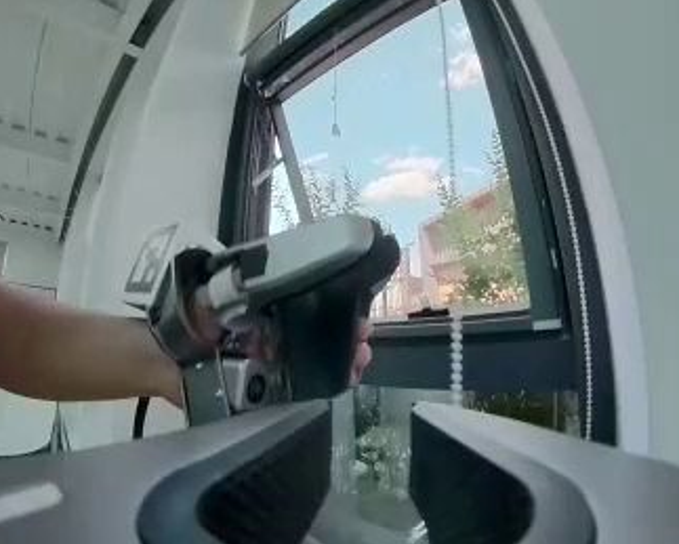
Q1. Work out how far the spot at pixel (291, 154) is from the camera's viewpoint. In inches, please.
A1. Looks like 36.0 inches.

Q2. What's the distance from my viewpoint to the spot at pixel (146, 61)? In inches, please.
A2. I'd estimate 52.6 inches.

Q3. How far away does the spot at pixel (238, 38) sit from the point where this was shot? In inches, please.
A3. Roughly 34.1 inches from the viewpoint.

Q4. What is the Euclidean distance between the spot at pixel (238, 38) and the spot at pixel (282, 389)? In inches, please.
A4. Estimated: 43.0 inches.

Q5. The spot at pixel (282, 389) or the spot at pixel (560, 391), which one's closer?
A5. Looks like the spot at pixel (282, 389).

Q6. In this image, is the spot at pixel (535, 19) over 6 inches away from the camera?
A6. yep

